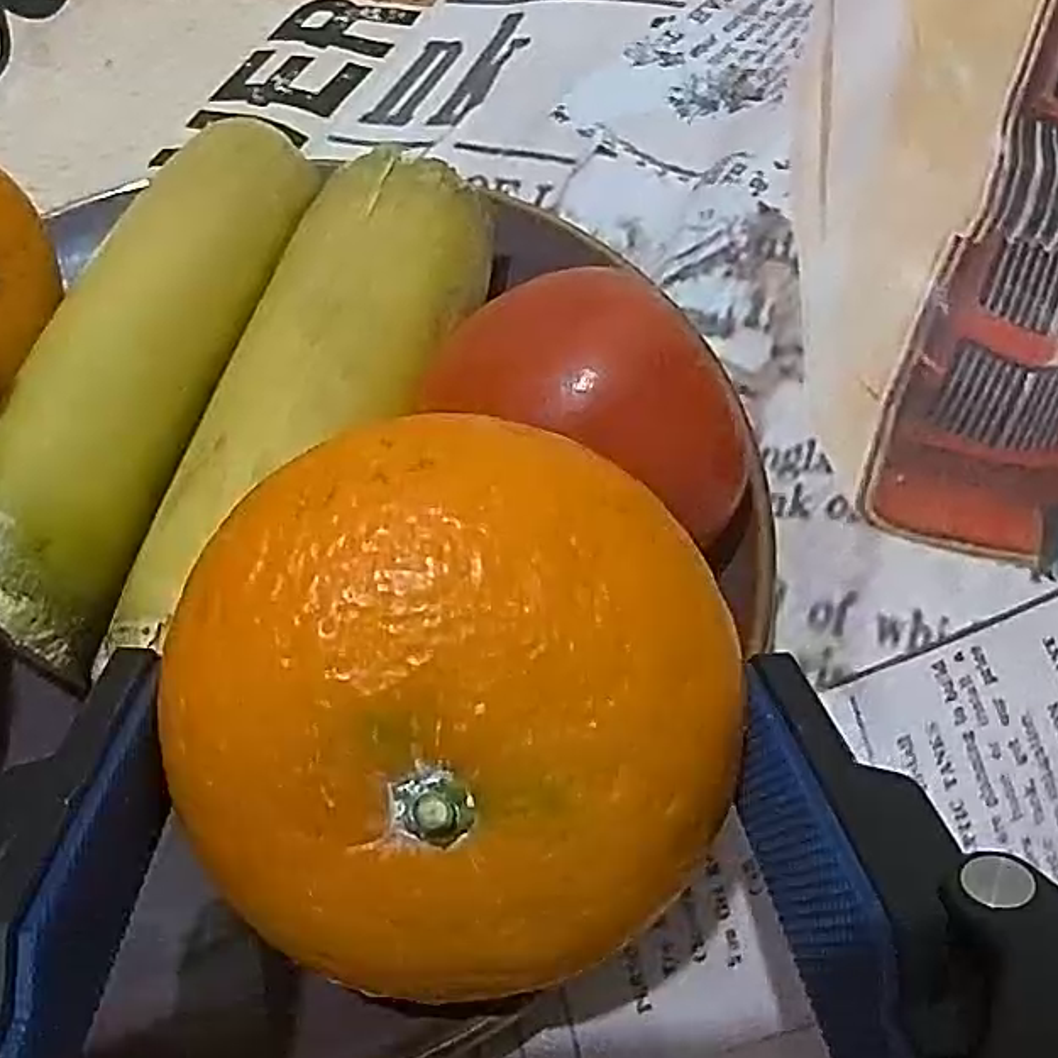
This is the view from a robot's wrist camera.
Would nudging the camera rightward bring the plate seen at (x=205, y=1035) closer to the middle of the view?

No.

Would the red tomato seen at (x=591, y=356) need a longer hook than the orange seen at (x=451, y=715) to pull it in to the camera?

Yes.

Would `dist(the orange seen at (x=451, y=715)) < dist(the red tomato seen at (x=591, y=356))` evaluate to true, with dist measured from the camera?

Yes.

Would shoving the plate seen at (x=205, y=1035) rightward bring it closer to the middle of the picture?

Yes.

